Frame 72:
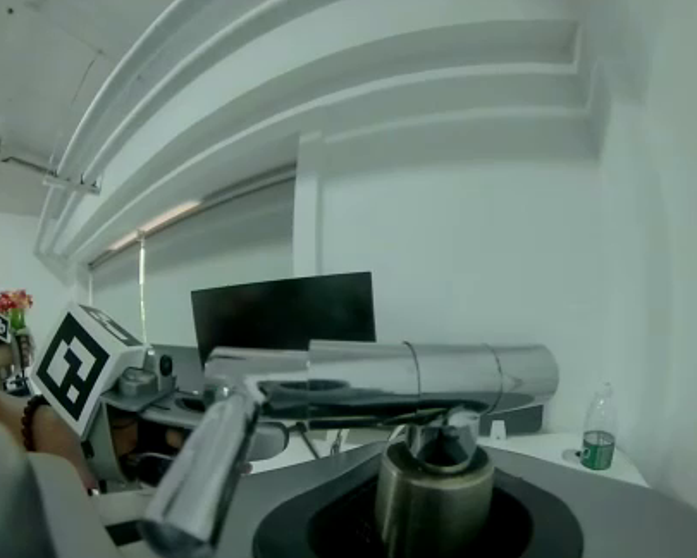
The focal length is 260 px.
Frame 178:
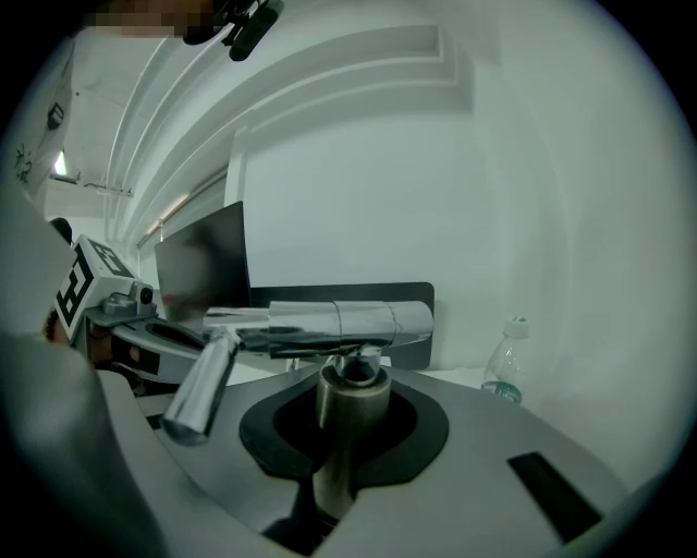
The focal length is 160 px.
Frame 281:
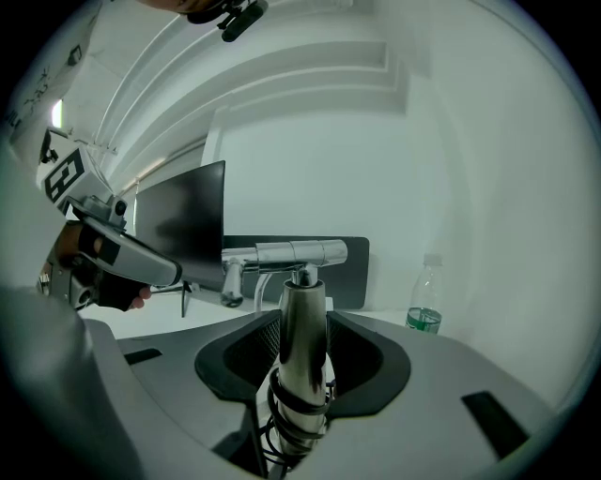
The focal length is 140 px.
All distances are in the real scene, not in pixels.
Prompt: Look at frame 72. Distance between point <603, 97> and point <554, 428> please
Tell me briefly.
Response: As the crow flies, point <603, 97> to point <554, 428> is 98.2 cm.

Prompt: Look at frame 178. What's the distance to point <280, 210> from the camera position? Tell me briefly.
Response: The camera sees point <280, 210> at a depth of 51.6 cm.

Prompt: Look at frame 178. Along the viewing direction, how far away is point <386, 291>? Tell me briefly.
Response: Point <386, 291> has a depth from the camera of 39.6 cm.

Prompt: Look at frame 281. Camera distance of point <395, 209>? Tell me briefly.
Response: The range from the camera to point <395, 209> is 43.8 cm.

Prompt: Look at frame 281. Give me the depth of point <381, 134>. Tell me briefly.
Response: The camera depth at point <381, 134> is 44.0 cm.

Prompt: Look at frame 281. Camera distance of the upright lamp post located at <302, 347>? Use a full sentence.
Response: The camera sees the upright lamp post located at <302, 347> at a depth of 8.3 cm.

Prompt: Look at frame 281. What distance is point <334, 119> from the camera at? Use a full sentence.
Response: The estimated depth of point <334, 119> from the camera is 47.5 cm.

